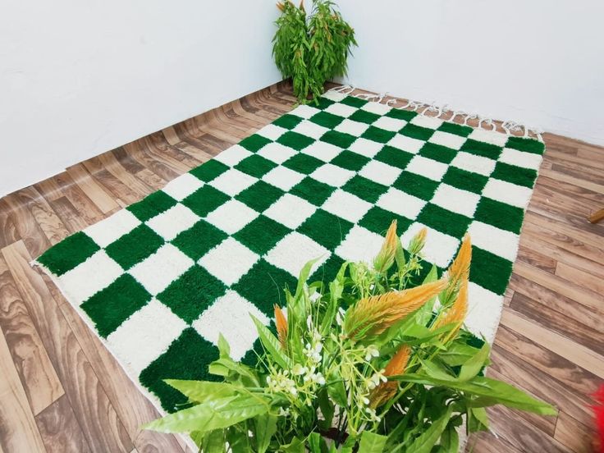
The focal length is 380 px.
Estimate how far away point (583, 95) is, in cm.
187.8
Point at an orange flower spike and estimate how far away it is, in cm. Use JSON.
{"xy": [387, 308], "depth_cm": 48.6}
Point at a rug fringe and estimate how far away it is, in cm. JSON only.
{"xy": [444, 112], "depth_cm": 233.0}
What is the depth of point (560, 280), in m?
1.360
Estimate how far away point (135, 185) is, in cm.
187.2
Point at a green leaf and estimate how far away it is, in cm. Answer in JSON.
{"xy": [487, 391], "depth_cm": 48.0}
